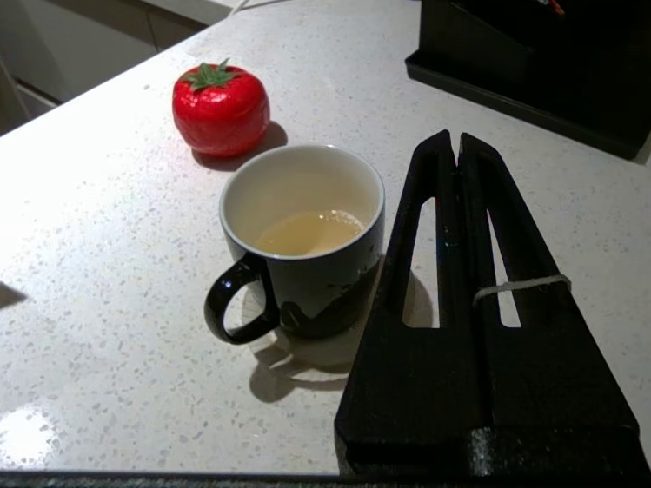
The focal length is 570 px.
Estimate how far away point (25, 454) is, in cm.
29.8
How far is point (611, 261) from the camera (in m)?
0.410
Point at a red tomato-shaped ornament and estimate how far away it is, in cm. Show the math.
Position in the image: (222, 107)
Edges: (174, 116), (268, 102)
Span in the image = sqrt((268 - 174)^2 + (116 - 102)^2) = 95 px
Real span: about 7.3 cm
Distance = focal length * real span / span in the image = 570 * 7.3 / 95 = 43.8 cm
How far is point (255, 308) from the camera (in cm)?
36.4
